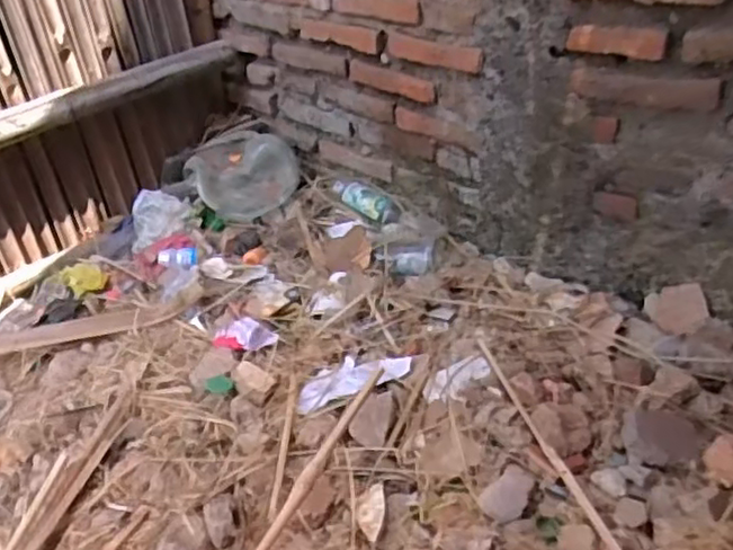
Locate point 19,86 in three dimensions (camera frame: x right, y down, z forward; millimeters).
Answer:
(-650, -353, 1366)

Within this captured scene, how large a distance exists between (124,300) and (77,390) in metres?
0.230

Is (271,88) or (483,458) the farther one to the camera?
(271,88)

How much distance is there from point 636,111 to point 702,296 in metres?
0.311

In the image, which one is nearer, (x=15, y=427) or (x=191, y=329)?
(x=15, y=427)

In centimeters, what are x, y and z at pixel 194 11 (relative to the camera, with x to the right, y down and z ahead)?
(-38.0, -57.9, 161.7)

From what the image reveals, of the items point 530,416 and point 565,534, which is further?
point 530,416

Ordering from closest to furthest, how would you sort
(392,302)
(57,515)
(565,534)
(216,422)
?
(565,534)
(57,515)
(216,422)
(392,302)

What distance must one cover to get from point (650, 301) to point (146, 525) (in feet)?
2.780

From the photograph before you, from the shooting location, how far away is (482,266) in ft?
4.443

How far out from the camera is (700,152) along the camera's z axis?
1109 mm

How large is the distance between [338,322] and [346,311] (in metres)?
0.025

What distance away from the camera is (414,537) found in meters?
0.910

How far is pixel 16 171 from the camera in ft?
4.631

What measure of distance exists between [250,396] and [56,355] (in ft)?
1.282

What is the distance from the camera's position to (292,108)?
1.655 metres

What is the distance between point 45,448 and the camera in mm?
1100

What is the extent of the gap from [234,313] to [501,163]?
0.541 m

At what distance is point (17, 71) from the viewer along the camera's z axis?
4.455 ft

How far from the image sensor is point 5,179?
1.394 m

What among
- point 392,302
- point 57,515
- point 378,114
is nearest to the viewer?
point 57,515

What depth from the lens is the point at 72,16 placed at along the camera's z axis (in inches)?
55.27

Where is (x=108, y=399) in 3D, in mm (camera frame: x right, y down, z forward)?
(-414, 200, 1175)
